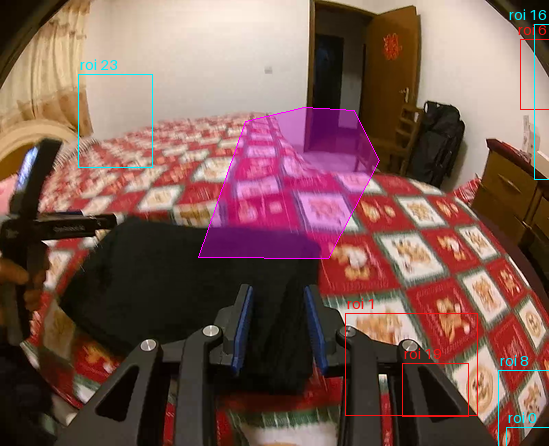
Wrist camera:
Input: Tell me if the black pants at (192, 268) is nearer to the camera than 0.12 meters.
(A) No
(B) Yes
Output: (A)
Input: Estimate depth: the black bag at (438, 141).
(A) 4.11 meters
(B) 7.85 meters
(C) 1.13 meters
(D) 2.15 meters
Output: (C)
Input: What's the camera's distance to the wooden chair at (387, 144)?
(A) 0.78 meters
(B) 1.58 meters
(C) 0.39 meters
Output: (B)
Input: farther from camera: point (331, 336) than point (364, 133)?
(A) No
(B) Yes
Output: (A)
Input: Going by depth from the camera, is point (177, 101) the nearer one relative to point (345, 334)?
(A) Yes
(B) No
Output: (B)
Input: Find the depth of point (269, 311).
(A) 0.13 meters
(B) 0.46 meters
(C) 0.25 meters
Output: (A)
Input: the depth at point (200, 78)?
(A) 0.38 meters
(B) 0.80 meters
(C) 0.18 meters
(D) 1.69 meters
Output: (D)
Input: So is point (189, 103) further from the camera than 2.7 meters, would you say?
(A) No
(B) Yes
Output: (A)
